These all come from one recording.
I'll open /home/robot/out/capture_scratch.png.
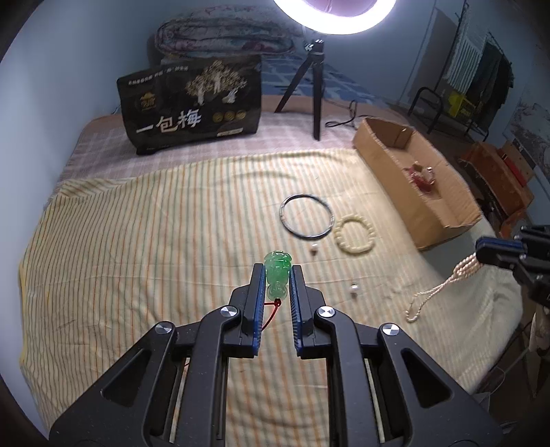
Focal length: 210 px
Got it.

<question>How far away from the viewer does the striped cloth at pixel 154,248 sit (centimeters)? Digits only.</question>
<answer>21.4</answer>
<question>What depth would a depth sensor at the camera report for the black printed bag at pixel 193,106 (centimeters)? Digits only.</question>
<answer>29.2</answer>
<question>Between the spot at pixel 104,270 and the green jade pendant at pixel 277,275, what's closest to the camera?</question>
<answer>green jade pendant at pixel 277,275</answer>
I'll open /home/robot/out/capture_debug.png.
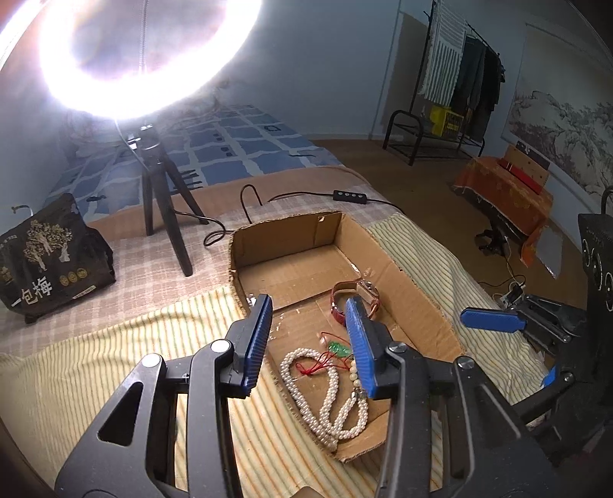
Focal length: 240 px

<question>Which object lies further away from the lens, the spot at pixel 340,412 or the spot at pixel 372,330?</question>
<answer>spot at pixel 340,412</answer>
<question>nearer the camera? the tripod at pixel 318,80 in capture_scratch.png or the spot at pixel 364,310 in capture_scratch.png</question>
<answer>spot at pixel 364,310 in capture_scratch.png</answer>
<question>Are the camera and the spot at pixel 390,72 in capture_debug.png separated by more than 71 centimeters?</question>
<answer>yes</answer>
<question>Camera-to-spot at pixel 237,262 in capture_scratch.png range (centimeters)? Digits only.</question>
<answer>22.2</answer>
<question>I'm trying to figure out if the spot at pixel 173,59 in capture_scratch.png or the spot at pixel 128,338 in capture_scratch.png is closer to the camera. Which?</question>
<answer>spot at pixel 128,338 in capture_scratch.png</answer>
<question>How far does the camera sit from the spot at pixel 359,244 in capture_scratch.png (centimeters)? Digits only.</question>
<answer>25.4</answer>
